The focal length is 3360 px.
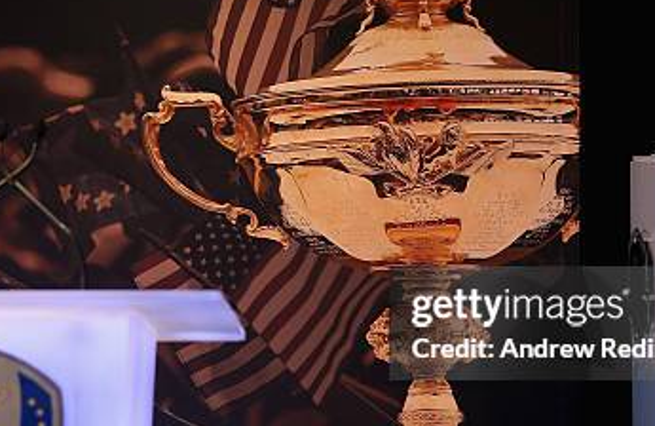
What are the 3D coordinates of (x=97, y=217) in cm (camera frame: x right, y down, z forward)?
(-56, 1, 819)

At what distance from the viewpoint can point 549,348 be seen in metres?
8.26

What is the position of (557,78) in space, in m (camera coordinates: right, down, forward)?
(0.55, -0.32, 8.12)

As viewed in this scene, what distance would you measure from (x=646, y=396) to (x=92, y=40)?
1.59m

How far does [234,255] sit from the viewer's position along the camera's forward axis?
820 cm

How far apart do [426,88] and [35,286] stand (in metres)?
1.07

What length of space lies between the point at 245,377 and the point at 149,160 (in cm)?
58

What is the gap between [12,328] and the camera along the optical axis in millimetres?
5889

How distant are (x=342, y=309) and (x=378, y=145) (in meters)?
0.42

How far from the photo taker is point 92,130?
26.9 ft

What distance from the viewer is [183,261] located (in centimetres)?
820

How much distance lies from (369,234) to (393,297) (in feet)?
0.55

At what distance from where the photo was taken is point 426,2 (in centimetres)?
810

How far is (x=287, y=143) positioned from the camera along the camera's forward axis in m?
8.18

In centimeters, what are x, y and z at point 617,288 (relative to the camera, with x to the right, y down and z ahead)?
(71, 18, 825)

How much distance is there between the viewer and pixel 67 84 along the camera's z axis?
8179mm

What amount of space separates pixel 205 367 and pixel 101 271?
0.35 m

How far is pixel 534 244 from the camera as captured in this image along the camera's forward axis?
26.8 ft
